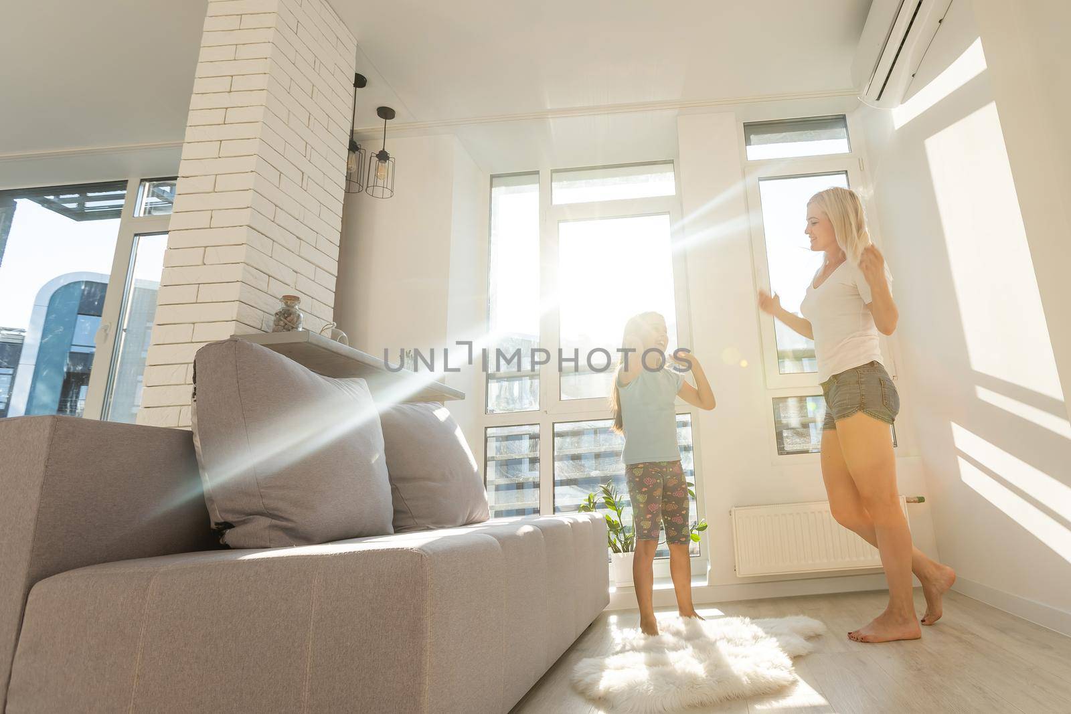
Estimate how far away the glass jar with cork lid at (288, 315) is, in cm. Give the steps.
Edges: (286, 294), (286, 331)
Physical size: about 14.4 cm
Size in the image = 331 - 294 = 37 px
Focal length: about 590 px
Depth = focal length * physical size / size in the image = 590 * 14.4 / 37 = 229.6 cm
